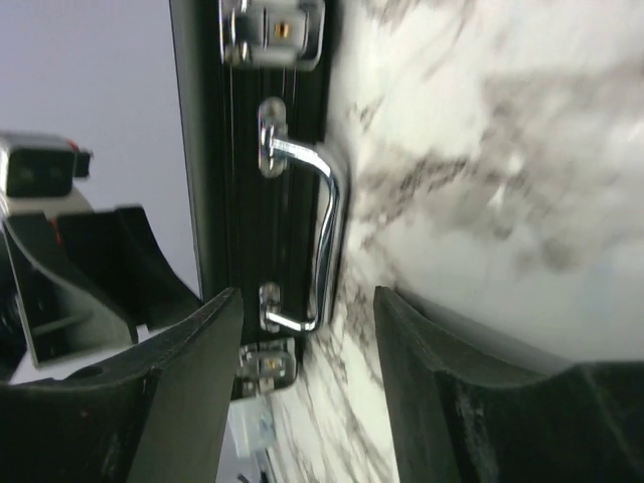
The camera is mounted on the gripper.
Operator: How much reach is still needed along the approach axis to get level with the latch at (x=264, y=364)?
Robot: roughly 3.0 cm
Operator: What direction, left or right, puts the gripper in line with the latch at (x=264, y=364)?
Robot: left
Operator: What lateral correction lines the TCP up with the handle at (x=324, y=233)?
Robot: right: 0.6 cm
Operator: Along the line the hand is pointing, how far ahead of the fingertips does the handle at (x=324, y=233) lie?
Robot: roughly 4.3 cm
